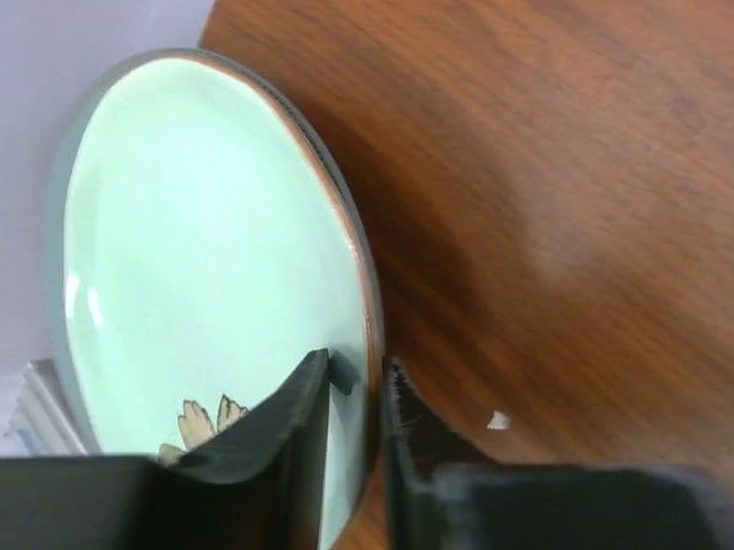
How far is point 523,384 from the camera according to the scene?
0.562ft

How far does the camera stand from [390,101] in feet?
0.620

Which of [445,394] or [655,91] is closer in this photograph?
[655,91]

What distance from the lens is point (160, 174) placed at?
7.36 inches

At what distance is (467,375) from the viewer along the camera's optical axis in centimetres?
18.3

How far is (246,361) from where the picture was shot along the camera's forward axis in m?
0.176

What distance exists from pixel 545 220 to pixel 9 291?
1.069 feet

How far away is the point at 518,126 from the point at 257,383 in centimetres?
12.7

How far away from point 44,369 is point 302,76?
317 millimetres

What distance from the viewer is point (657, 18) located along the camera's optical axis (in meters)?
0.139

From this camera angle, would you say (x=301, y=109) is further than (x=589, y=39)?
Yes

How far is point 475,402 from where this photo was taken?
183mm

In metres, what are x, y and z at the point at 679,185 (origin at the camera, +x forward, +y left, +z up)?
(0.139, -0.093, 0.026)

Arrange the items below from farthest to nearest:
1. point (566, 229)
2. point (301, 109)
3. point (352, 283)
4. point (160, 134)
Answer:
point (301, 109) → point (160, 134) → point (566, 229) → point (352, 283)

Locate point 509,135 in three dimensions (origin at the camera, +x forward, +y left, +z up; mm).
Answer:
(165, -49, 48)

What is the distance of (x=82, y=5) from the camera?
0.761ft

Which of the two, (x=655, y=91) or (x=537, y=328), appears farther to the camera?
(x=537, y=328)

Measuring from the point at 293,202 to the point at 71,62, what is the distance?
176 mm

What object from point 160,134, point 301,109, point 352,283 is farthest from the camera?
point 301,109

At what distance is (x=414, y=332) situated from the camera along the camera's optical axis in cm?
19.4

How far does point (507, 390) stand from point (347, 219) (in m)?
0.091

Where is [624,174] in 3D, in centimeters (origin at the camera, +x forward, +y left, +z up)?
(14.7, -8.0, 3.1)

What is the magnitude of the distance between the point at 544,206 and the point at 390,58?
8.3 centimetres
